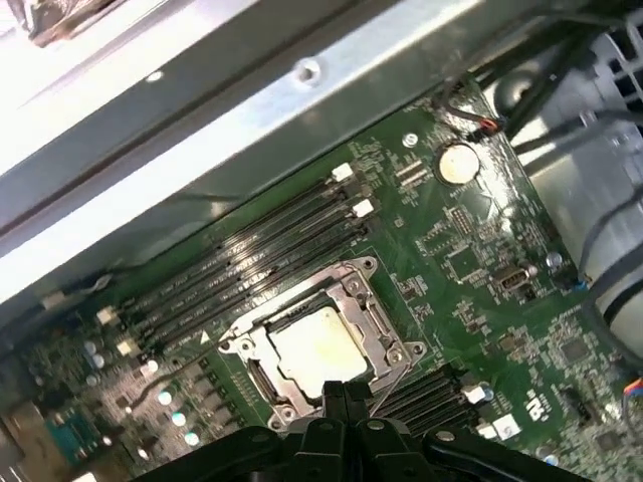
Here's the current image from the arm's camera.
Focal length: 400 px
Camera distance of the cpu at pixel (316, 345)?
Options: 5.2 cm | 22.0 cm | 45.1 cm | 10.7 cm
22.0 cm
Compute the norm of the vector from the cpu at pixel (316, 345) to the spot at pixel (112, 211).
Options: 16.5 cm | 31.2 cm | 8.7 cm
16.5 cm
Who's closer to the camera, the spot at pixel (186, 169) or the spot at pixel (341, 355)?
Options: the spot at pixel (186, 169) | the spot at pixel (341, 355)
the spot at pixel (186, 169)
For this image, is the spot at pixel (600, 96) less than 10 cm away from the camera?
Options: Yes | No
No
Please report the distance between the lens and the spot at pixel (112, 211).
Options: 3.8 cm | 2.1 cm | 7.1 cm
7.1 cm
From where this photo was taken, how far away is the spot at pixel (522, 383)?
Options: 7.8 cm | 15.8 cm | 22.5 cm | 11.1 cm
22.5 cm
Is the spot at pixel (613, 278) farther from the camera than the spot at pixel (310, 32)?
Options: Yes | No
Yes
